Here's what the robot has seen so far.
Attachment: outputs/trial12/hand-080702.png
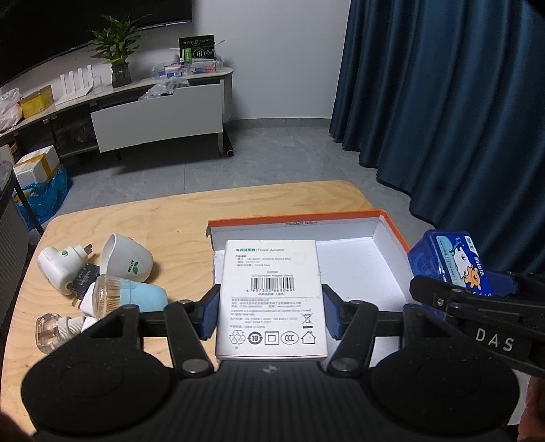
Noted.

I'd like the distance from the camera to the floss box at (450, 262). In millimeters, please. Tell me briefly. It's roughly 145 mm from the lens.
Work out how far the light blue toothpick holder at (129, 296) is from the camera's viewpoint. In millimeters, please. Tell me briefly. I'd say 201 mm.
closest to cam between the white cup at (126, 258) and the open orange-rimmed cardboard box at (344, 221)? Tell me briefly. The nearer one is the white cup.
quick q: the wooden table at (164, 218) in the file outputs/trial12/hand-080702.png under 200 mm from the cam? no
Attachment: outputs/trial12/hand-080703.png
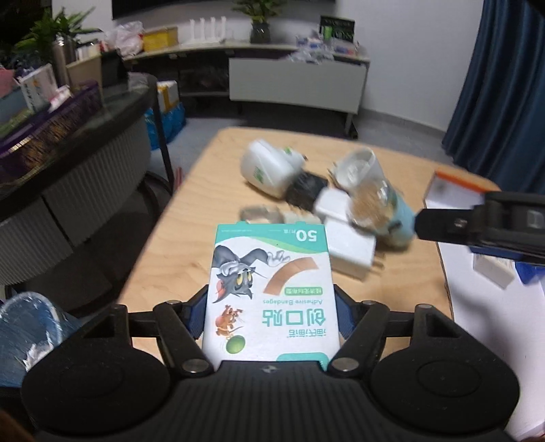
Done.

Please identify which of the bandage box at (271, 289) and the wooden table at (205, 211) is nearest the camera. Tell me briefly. The bandage box is the nearer one.
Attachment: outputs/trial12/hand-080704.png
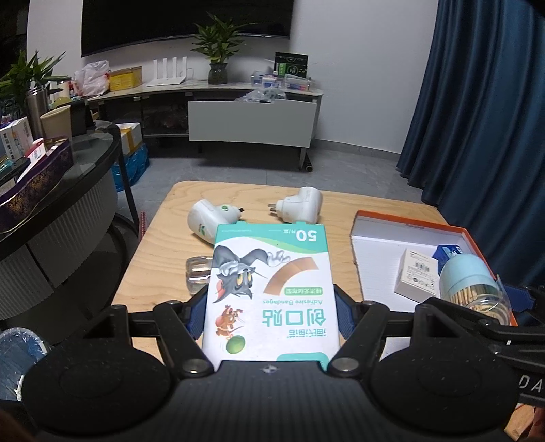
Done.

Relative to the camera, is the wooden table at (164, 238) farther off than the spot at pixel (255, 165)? no
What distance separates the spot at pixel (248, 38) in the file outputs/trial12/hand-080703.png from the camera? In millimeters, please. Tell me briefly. Approximately 1151 mm.
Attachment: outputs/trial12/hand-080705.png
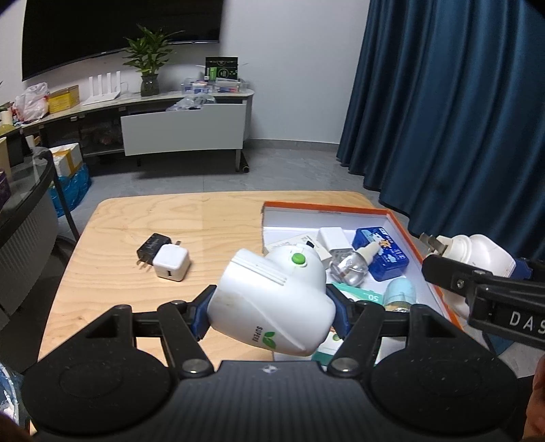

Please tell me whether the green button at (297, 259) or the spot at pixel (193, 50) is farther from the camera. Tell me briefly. The more distant is the spot at pixel (193, 50).
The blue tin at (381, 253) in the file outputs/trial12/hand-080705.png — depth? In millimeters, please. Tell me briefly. Depth: 352 mm.
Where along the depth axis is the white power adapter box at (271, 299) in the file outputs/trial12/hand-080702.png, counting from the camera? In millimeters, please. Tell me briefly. I'd say 133 mm.
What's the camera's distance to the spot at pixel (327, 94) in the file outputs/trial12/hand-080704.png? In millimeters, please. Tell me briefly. Around 1441 mm.
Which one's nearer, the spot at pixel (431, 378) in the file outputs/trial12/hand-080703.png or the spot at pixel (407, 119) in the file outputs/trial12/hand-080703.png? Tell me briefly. The spot at pixel (431, 378) in the file outputs/trial12/hand-080703.png, it seems.
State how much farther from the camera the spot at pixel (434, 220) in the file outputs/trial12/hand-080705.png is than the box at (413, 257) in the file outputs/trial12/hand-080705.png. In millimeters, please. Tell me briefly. By about 673 mm.
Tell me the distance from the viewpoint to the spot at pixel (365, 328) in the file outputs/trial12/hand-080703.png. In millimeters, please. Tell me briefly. Maybe 80 mm.
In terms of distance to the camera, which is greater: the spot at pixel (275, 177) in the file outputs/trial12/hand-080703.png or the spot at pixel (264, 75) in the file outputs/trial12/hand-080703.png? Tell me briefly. My answer is the spot at pixel (264, 75) in the file outputs/trial12/hand-080703.png.
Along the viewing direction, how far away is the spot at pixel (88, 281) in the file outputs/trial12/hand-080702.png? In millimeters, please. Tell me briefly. Somewhere near 242 mm.
